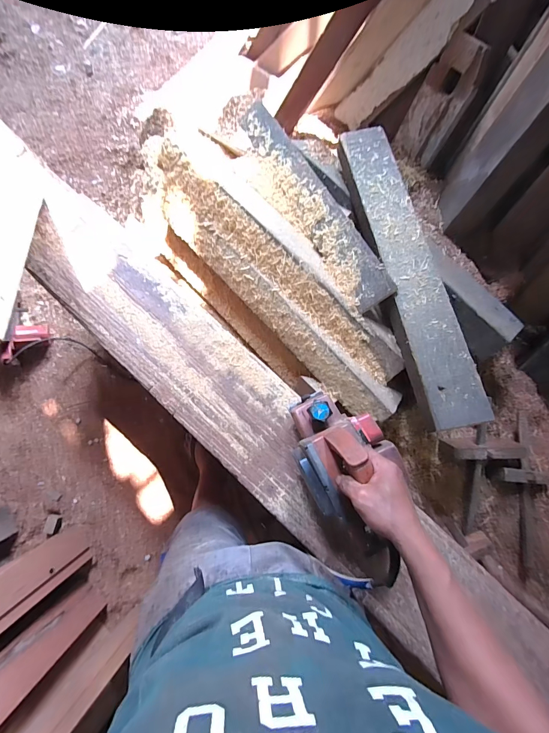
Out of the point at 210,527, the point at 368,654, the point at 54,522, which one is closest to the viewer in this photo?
the point at 368,654

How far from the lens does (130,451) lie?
1.326 m

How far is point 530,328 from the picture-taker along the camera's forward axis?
0.965m

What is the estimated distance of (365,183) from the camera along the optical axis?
82.2 centimetres

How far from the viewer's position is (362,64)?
3.102 feet

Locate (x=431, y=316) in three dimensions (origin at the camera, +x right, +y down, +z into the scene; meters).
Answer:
(0.322, -0.103, 0.707)

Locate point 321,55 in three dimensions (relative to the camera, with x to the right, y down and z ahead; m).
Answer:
(0.128, -0.846, 0.937)

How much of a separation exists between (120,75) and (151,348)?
160.8 cm

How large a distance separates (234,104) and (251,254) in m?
0.897

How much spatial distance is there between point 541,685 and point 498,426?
0.488 metres

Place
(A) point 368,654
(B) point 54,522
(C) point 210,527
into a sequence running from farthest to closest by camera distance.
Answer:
1. (B) point 54,522
2. (C) point 210,527
3. (A) point 368,654

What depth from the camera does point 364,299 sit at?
744 millimetres

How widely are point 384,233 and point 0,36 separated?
2.059 meters

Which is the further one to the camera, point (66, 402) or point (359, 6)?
point (66, 402)

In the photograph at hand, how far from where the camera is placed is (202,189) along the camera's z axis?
31.39 inches

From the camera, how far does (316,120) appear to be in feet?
3.623

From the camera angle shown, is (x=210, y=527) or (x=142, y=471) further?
(x=142, y=471)

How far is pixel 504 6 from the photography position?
765 millimetres

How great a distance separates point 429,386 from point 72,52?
214.5 cm

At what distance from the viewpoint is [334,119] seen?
109.2cm

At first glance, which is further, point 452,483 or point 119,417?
point 119,417

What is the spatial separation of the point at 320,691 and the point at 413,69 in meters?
1.247

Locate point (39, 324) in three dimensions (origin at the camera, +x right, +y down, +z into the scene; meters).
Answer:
(-0.922, -0.166, 1.353)
